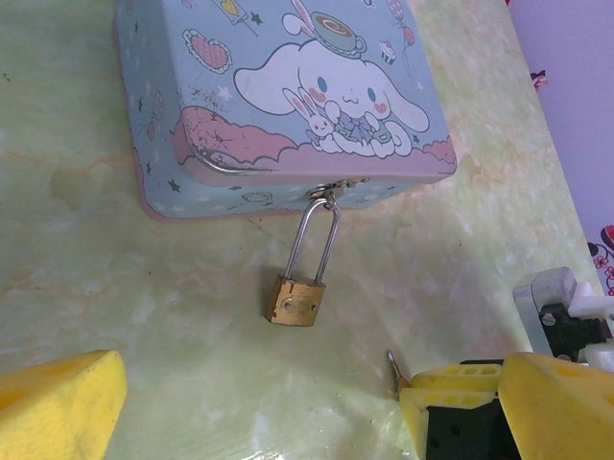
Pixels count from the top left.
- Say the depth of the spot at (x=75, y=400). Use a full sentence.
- Seen from the camera, the spot at (x=75, y=400) lies at a depth of 76 millimeters.
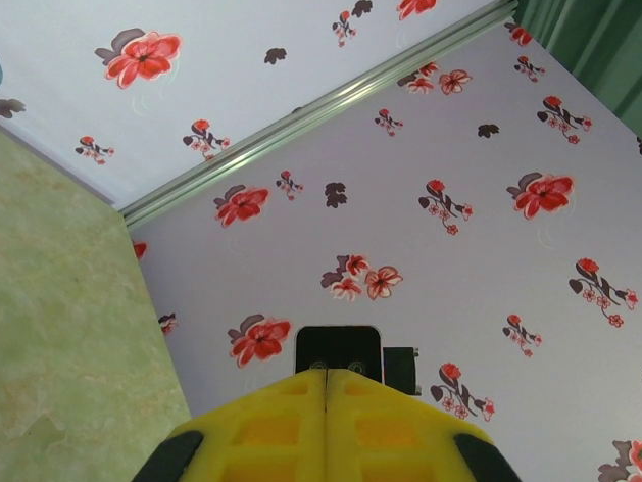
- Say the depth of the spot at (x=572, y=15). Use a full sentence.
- Seen from the camera, the spot at (x=572, y=15) lies at a depth of 948 millimeters.
